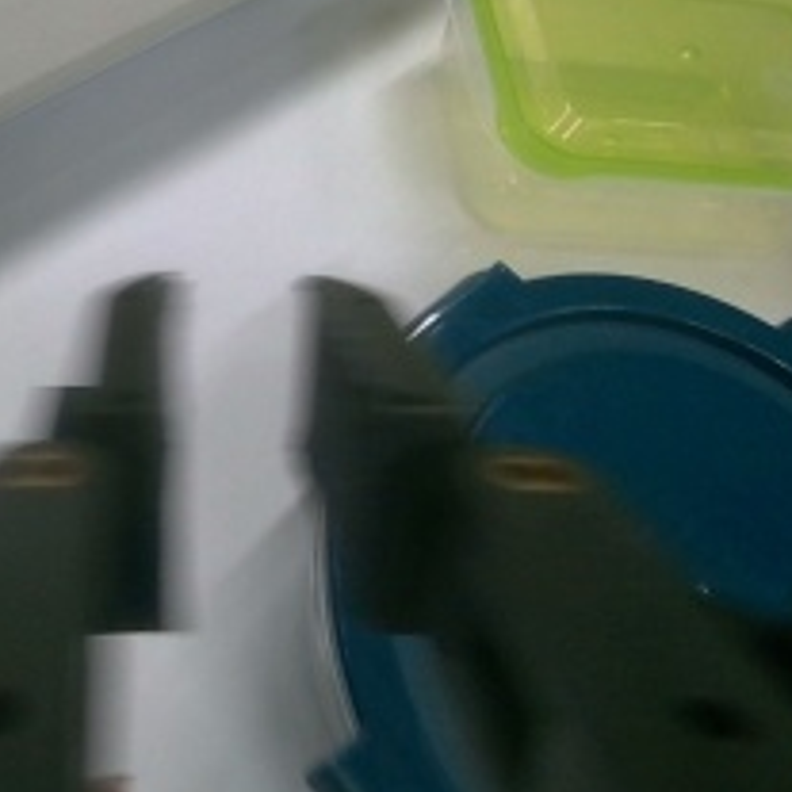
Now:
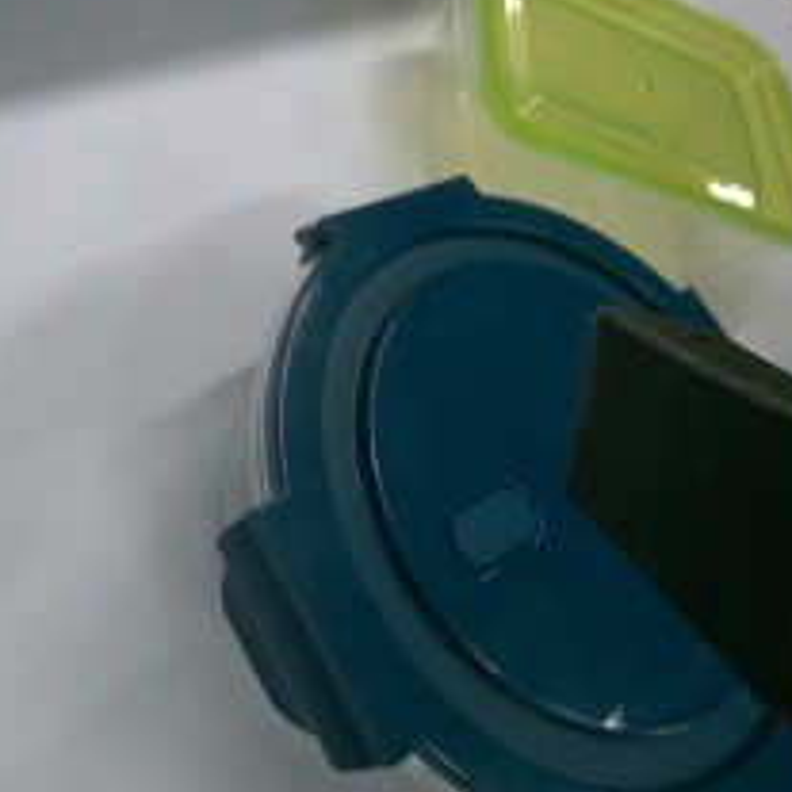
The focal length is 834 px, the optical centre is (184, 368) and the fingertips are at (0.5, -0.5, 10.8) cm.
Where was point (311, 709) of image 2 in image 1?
out of view
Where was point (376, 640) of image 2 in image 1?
out of view
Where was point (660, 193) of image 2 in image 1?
[734, 185]
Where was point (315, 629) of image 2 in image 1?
out of view
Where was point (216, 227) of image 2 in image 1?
[247, 336]
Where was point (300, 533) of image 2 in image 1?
[393, 779]
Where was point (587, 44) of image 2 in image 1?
[612, 23]
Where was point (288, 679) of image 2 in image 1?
out of view
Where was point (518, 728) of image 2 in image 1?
out of view
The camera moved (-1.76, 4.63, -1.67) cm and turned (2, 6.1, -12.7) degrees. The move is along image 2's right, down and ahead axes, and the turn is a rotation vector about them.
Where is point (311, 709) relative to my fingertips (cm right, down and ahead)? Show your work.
Same point in image 1: out of view, so can't triangulate
Depth ≈ 15.3 cm
Right of the camera = (x - centre x) × depth / focal length = (311 - 184) × 15.3 / 834 = 2.3 cm
Down from the camera = (y - centre y) × depth / focal length = (709 - 368) × 15.3 / 834 = 6.3 cm
Offset = (right, down, depth) - fingertips = (2.3, 6.3, 15.3) - (0.5, -0.5, 10.8) = (1.8, 6.8, 4.5) cm
Between the fingers? no
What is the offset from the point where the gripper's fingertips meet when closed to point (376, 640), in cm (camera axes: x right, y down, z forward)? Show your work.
Same point in image 1: out of view, so can't triangulate
Depth ≈ 15.1 cm
Right of the camera = (x - centre x) × depth / focal length = (376 - 184) × 15.1 / 834 = 3.5 cm
Down from the camera = (y - centre y) × depth / focal length = (640 - 368) × 15.1 / 834 = 4.9 cm
Offset = (right, down, depth) - fingertips = (3.5, 4.9, 15.1) - (0.5, -0.5, 10.8) = (3.0, 5.4, 4.3) cm
Between the fingers? no
